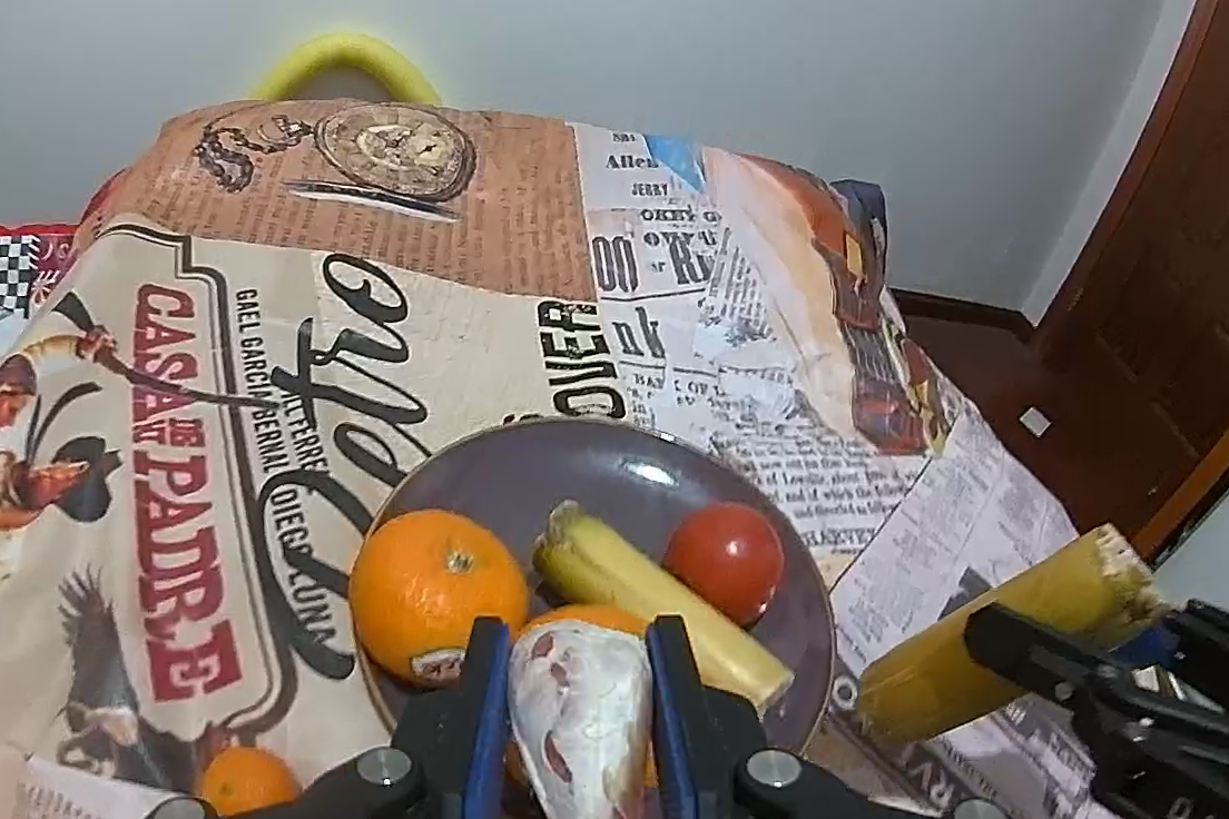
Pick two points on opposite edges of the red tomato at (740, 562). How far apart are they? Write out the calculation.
Physical span ≈ 4.8 cm
Opposite edges: (684, 518), (777, 591)
Apparent span = √((777 − 684)² + (591 − 518)²) = 118 px
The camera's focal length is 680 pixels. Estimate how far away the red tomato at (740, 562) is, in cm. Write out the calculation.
Distance = focal length × physical span ÷ apparent span = 680 × 4.8 ÷ 118 = 27.7 cm
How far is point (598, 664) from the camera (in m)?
0.109
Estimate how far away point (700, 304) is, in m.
0.467
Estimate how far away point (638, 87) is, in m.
1.208
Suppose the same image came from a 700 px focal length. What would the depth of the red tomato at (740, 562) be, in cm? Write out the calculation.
Distance = focal length × physical span ÷ apparent span = 700 × 4.8 ÷ 118 = 28.5 cm
